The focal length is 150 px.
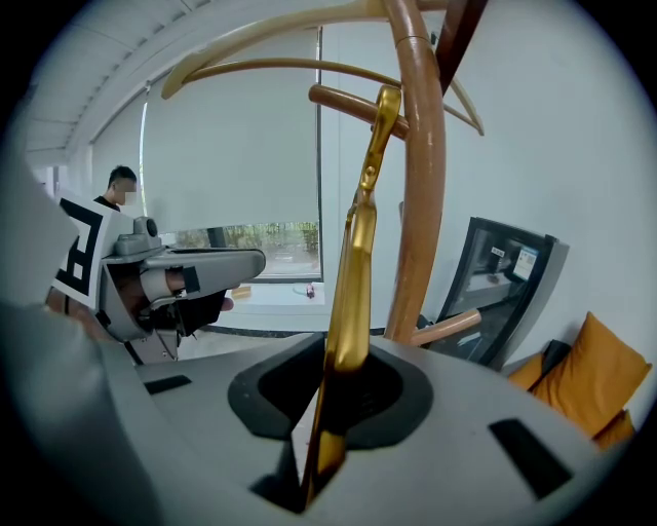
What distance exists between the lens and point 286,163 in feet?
3.042

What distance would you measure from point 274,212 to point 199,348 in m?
1.355

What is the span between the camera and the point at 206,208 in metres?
0.990

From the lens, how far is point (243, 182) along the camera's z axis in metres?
0.947

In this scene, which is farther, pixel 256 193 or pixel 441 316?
pixel 256 193

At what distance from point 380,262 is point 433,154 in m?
0.931

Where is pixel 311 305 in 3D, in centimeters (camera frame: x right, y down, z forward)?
(-15.0, 32.8, 107.3)

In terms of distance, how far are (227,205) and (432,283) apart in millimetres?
1657

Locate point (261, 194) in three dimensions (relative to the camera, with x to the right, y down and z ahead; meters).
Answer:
(-0.504, -0.456, 0.994)

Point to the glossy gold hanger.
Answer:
(354, 266)

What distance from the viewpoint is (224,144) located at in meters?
0.822

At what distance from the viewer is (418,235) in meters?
0.116

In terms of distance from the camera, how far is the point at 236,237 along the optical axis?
48.90 inches

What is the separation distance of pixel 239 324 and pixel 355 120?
165.0cm

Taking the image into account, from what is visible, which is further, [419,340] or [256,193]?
[256,193]

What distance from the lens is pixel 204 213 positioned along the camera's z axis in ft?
3.295

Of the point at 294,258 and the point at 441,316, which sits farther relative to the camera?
the point at 294,258

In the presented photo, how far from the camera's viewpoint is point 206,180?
0.907 meters
